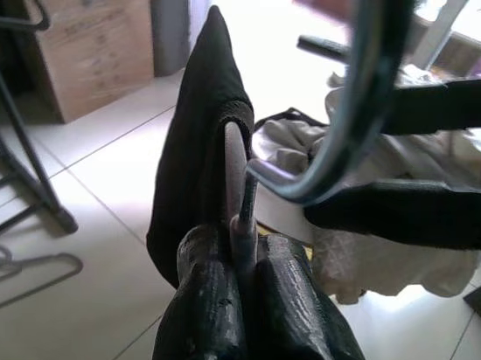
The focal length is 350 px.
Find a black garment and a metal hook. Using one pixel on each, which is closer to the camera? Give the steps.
Black garment: at (397, 207), depth ≈ 12.3 cm
Metal hook: at (383, 19), depth ≈ 4.1 cm
Compare the depths: 4.1 < 12.3
Closer: metal hook
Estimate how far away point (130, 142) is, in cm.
111.9
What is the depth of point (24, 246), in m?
0.877
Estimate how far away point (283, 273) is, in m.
0.070
